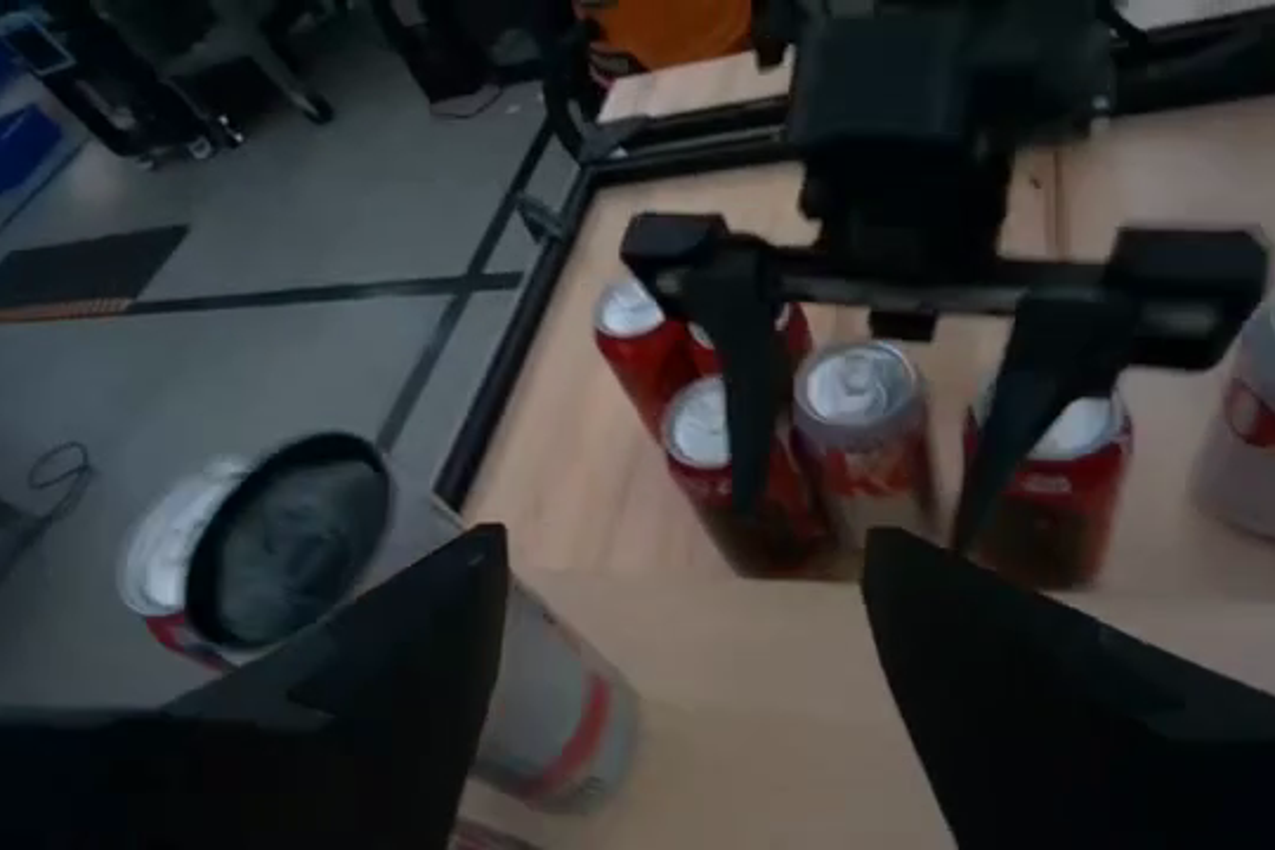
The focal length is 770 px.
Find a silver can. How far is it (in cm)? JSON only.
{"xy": [858, 393], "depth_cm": 34.9}
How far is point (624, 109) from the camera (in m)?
0.78
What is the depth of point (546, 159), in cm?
253.2
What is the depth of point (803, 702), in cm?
25.8
